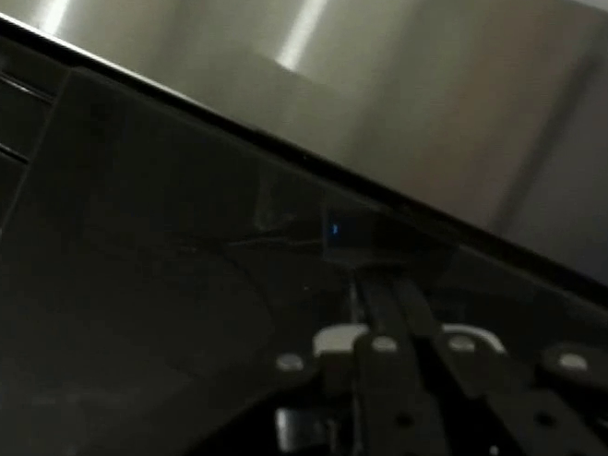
(1) Distance between point (x=533, y=44) and point (x=131, y=76) please
A. 0.141 m
B. 0.068 m
Solution: A
(2) What's the distance from my viewpoint to point (x=133, y=262)?
A. 1.990 m
B. 0.496 m
C. 0.248 m
D. 0.993 m
Solution: C
(3) How do point (x=131, y=76) and point (x=601, y=170) compare, which is closer to the camera?
A. point (x=131, y=76)
B. point (x=601, y=170)
Solution: B
(4) dist point (x=340, y=71) to point (x=223, y=115)?
A. 0.024 m
B. 0.045 m
Solution: B
(5) From where this photo was taken, how far away is point (x=340, y=71)?
A. 0.404 m
B. 0.237 m
Solution: B
(6) What's the z-distance of point (x=520, y=55) from the camera?
A. 0.113 m
B. 0.225 m
Solution: B
(7) What distance separates point (x=223, y=115) from the camera?
A. 0.116 m
B. 0.245 m
Solution: B
(8) What's the distance to point (x=533, y=44) from the camera position?
A. 0.224 m
B. 0.111 m
Solution: A
